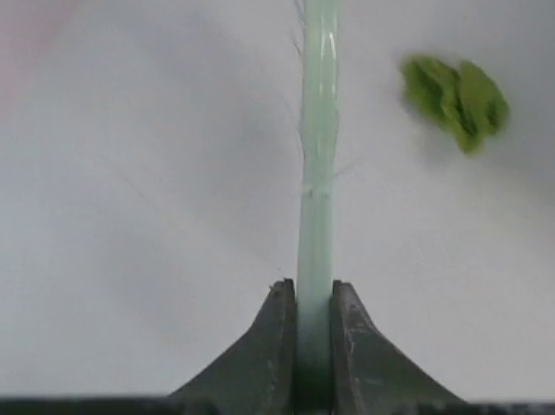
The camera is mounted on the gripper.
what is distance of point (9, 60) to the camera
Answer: approximately 42.1 cm
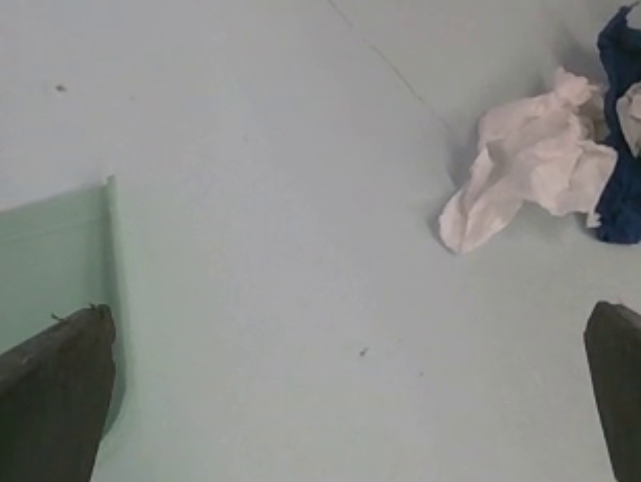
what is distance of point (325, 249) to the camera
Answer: approximately 35.7 cm
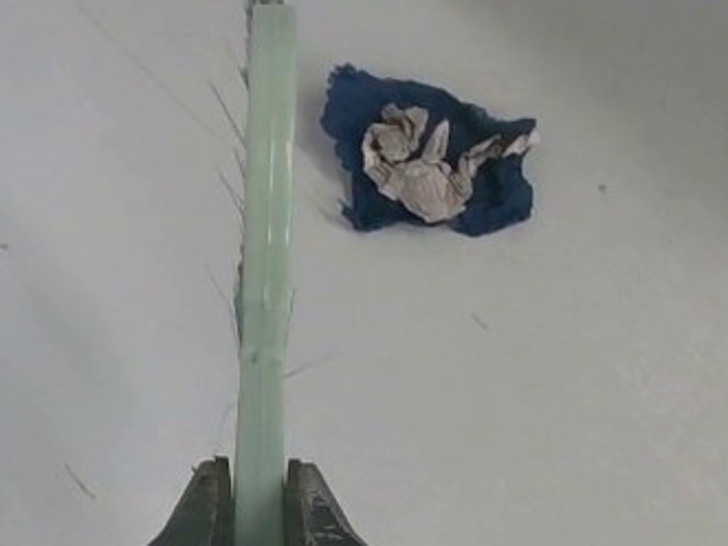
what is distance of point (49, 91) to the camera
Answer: approximately 51.5 cm
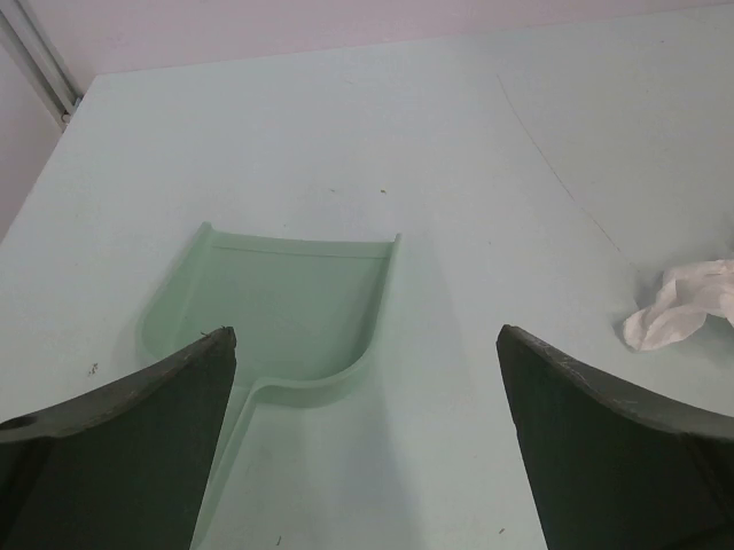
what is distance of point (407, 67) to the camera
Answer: approximately 45.8 cm
